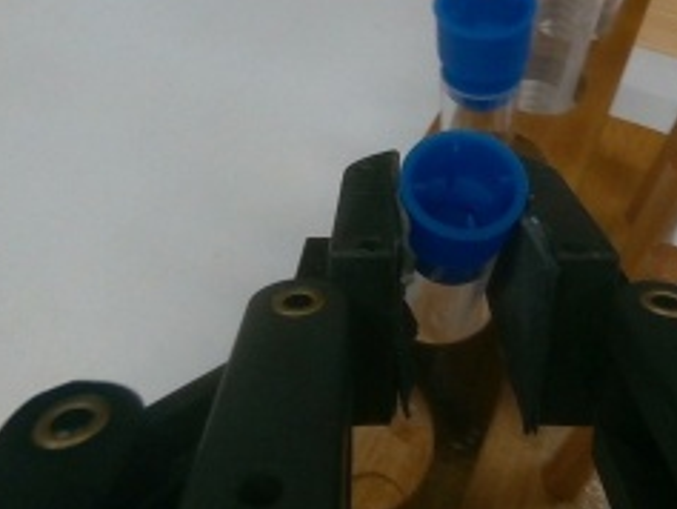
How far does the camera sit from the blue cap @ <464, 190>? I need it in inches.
3.7 inches

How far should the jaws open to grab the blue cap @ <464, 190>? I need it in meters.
0.017 meters

